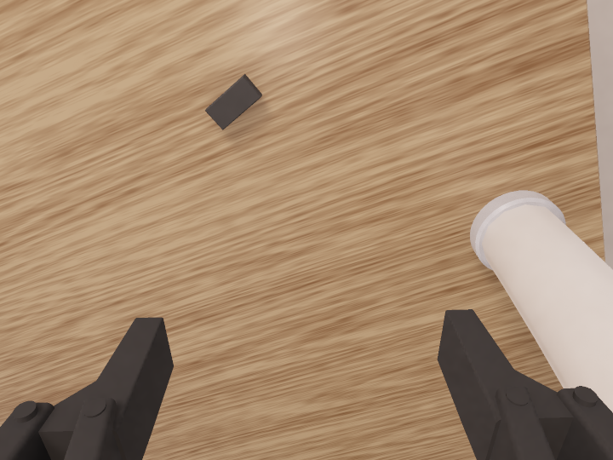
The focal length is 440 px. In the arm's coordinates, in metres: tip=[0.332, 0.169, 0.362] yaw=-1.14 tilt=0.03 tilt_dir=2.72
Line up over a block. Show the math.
Block: pixel (233, 101)
Spot straight below the gripper: (306, 101)
Offset right in the image ~ -0.065 m
Offset up in the image ~ 0.003 m
Image right, in the arm's axes = (cos(yaw), sin(yaw)) = (cos(-1.14), sin(-1.14)) = (0.418, -0.909)
Image up, in the arm's axes = (-sin(yaw), cos(yaw)) = (0.909, 0.418)
Move = offset right * image right + offset up * image up = -0.065 * (0.418, -0.909) + 0.003 * (0.909, 0.418) = (-0.024, 0.060) m
Goal = tip + move = (0.332, 0.169) + (-0.024, 0.060) = (0.308, 0.229) m
Distance to move = sqrt((-0.024)**2 + 0.060**2) = 0.065 m
Already lined up (within 0.02 m)? 0.065 >= 0.02, so no
